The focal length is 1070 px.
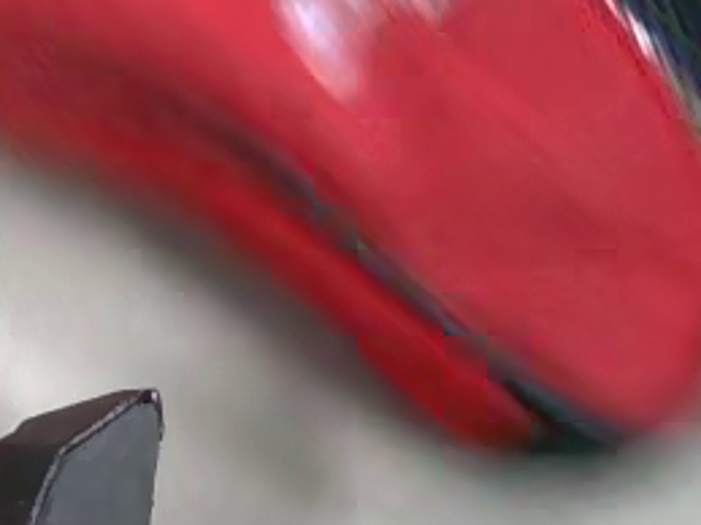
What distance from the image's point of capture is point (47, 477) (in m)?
0.08

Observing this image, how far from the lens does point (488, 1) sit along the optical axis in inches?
6.11

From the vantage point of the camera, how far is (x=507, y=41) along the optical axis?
0.511 feet

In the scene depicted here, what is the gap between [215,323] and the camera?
5.38 inches

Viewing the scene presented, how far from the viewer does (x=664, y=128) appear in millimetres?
170

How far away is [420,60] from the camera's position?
14.7 cm

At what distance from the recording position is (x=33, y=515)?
0.07 m

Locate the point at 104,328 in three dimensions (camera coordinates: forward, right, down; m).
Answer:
(0.127, -0.029, 0.008)

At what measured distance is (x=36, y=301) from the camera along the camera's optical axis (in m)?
0.12

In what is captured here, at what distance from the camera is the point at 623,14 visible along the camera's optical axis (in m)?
0.19

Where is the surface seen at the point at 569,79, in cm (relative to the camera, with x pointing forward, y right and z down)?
(16.1, 3.3, -2.8)

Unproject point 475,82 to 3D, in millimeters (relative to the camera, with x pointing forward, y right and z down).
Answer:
(150, 17, -25)

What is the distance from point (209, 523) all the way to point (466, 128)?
0.06 meters
